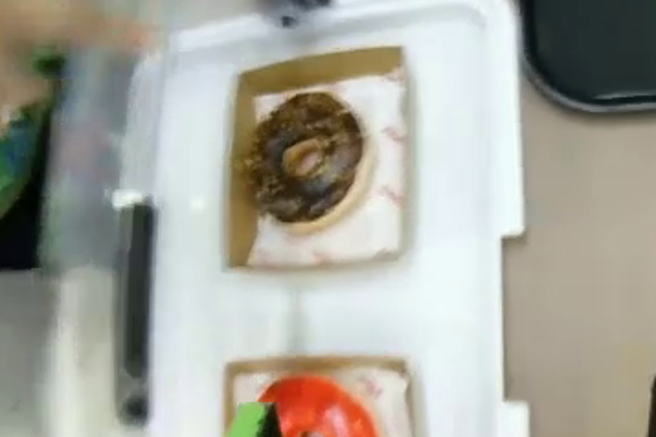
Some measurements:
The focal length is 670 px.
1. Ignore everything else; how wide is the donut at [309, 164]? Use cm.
8.8 centimeters
